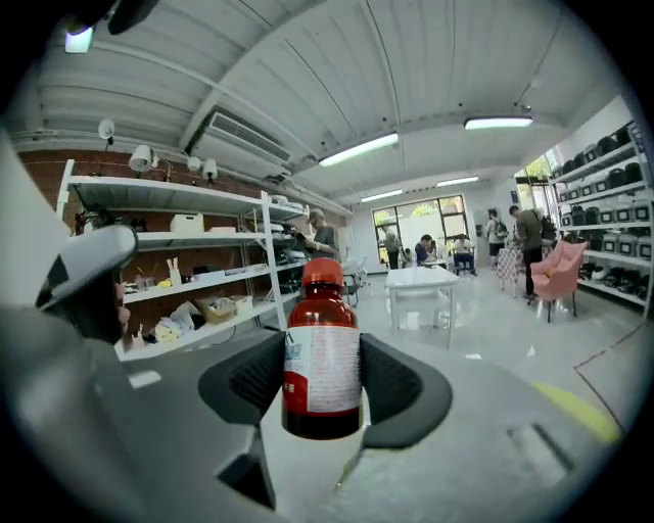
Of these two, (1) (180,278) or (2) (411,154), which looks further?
(2) (411,154)

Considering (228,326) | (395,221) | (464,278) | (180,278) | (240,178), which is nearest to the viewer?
(180,278)

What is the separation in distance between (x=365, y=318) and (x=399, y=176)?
3.360m

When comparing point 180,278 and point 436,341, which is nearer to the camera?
point 180,278

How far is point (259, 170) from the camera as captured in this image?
6.883 feet

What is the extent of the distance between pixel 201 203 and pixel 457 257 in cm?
546.1

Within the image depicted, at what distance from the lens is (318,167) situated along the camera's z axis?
2.811 m

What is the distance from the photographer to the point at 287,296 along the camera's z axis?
2008 mm

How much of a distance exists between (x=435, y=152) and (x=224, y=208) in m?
3.824

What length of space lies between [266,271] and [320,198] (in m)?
2.563

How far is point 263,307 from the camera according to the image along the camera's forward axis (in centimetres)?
163.4

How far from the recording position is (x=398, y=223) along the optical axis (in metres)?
4.869

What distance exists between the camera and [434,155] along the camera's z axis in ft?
7.916

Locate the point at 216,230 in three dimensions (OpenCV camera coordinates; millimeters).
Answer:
(-984, -255, 1255)

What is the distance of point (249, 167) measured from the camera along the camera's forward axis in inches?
77.18

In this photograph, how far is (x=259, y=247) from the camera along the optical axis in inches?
91.52

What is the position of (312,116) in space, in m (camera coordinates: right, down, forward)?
(-0.131, -1.805, 1.566)

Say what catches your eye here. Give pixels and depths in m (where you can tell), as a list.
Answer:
- bottle [321, 358]
- white table [423, 282]: 1.071 m
